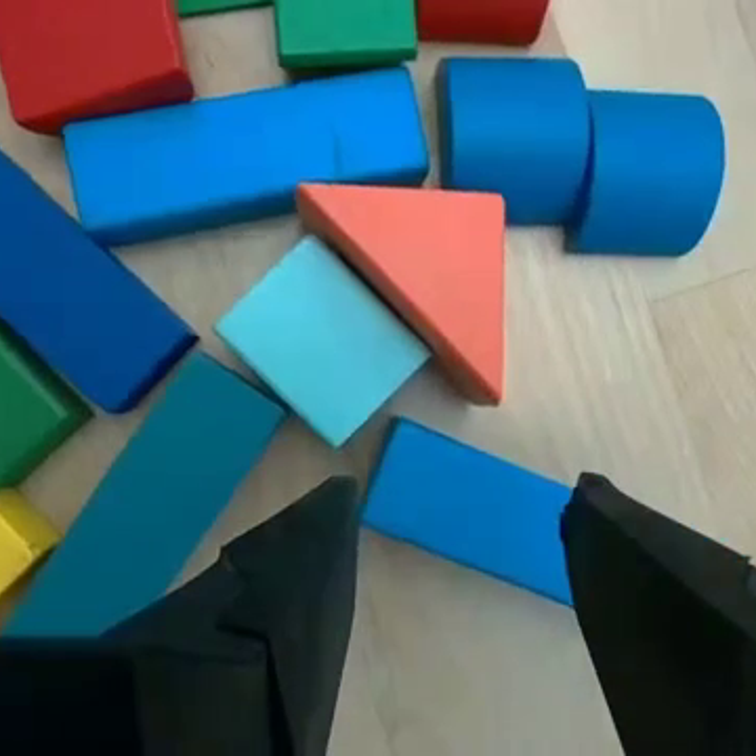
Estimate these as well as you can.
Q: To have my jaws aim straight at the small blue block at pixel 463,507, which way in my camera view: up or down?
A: down
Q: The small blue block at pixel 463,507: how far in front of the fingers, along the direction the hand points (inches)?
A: 1.3
